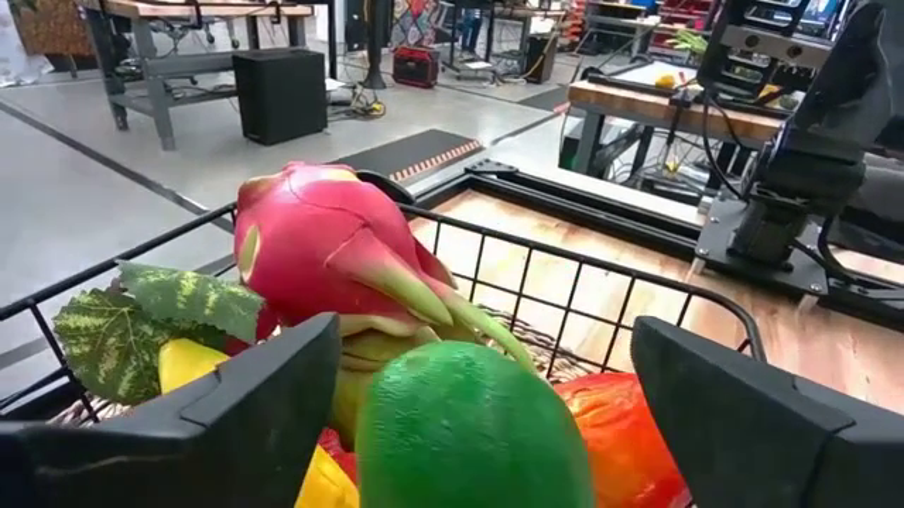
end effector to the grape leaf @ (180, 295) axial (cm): 5.5
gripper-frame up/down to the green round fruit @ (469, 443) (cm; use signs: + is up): -0.7
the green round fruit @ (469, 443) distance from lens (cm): 8.5
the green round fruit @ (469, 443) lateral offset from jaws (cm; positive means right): -0.7
